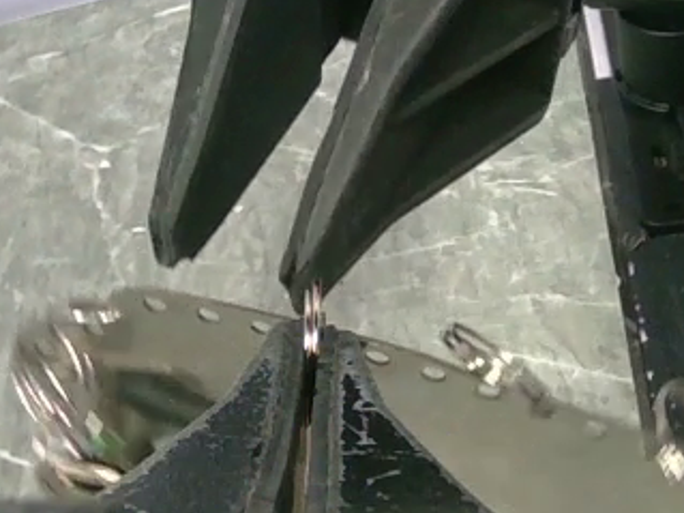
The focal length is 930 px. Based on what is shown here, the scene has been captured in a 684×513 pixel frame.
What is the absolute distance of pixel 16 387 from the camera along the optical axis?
20.94 inches

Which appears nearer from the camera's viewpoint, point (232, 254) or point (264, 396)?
point (264, 396)

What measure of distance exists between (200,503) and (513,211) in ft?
1.421

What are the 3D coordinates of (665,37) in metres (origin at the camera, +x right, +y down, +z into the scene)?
(0.157, -0.106, 0.443)

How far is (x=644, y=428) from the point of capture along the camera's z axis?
1.325 ft

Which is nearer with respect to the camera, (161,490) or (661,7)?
(161,490)

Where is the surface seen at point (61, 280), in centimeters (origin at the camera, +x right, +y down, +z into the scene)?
(-17.3, 1.4, 57.4)

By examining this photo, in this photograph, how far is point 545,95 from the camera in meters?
0.199

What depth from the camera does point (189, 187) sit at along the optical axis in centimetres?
16.3

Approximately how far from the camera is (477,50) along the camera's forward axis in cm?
17.3

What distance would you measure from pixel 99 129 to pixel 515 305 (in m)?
0.341

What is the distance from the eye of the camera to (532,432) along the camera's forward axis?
41.6 centimetres

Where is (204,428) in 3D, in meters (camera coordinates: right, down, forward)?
(-0.015, 0.018, 0.100)

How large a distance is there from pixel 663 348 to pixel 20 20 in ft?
1.972

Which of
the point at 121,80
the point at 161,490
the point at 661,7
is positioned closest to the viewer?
the point at 161,490

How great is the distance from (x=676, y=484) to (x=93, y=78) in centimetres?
50.5

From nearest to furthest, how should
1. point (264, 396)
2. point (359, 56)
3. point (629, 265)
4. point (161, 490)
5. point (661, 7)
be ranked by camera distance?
point (161, 490) → point (264, 396) → point (359, 56) → point (661, 7) → point (629, 265)

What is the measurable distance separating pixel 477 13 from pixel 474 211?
34.0cm

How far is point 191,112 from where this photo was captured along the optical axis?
16.2 centimetres

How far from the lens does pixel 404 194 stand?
7.03 inches

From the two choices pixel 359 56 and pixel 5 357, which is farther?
pixel 5 357

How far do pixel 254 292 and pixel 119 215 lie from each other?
0.420 ft

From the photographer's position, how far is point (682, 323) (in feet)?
1.398
